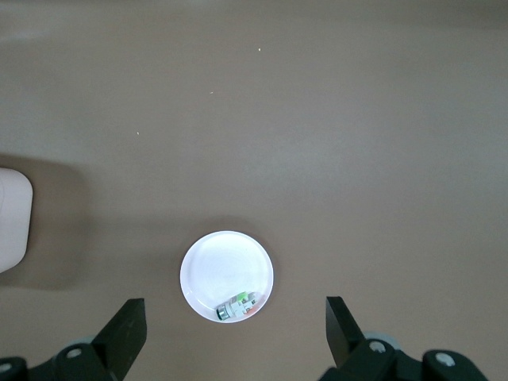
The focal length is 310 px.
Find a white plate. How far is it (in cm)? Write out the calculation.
Pixel: (209, 262)
Endpoints: (179, 277), (273, 277)
Size in the image = 273 - 179 = 94 px
Physical size: about 18.6 cm
Depth = focal length * physical size / size in the image = 310 * 18.6 / 94 = 61.3 cm
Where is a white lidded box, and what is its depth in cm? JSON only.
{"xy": [12, 226], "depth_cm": 54.2}
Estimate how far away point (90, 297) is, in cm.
61.8
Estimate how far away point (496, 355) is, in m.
0.643
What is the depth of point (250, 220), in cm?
62.2
